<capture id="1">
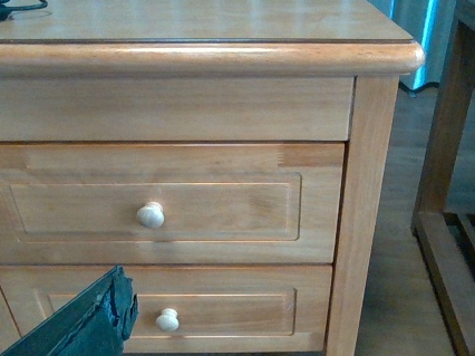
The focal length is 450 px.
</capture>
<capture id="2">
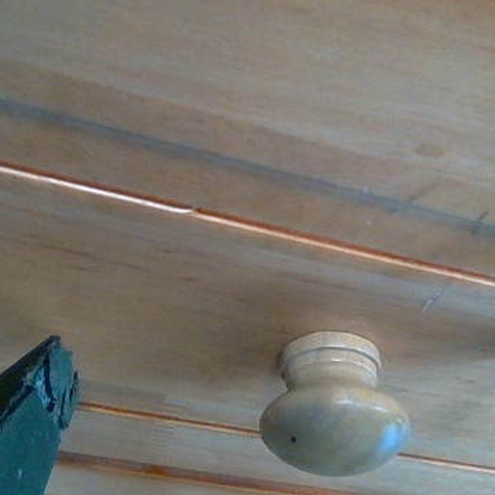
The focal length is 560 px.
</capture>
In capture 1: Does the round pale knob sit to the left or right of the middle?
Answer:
Left.
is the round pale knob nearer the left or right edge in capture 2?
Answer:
Right.
